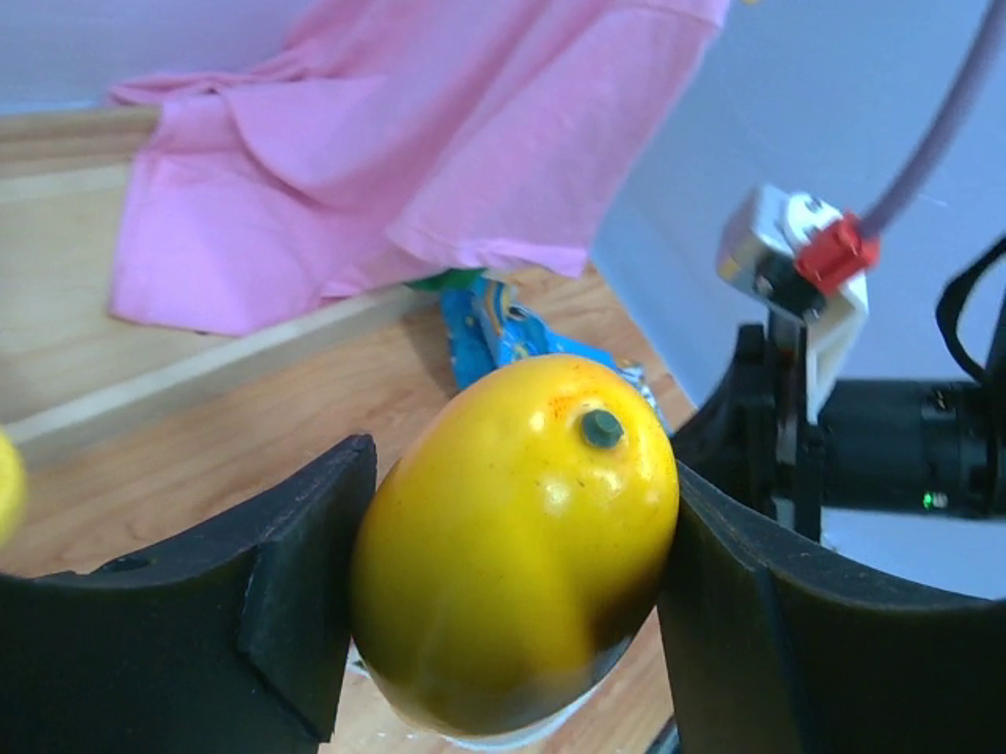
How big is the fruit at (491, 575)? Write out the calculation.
Real size ~ 7.1 cm
Edge pixels: (386, 697), (644, 400)
Size in pixels = sqrt((644 - 386)**2 + (697 - 400)**2) = 393 px
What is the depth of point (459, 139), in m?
0.373
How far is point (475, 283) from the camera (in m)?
0.537
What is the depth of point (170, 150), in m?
0.524
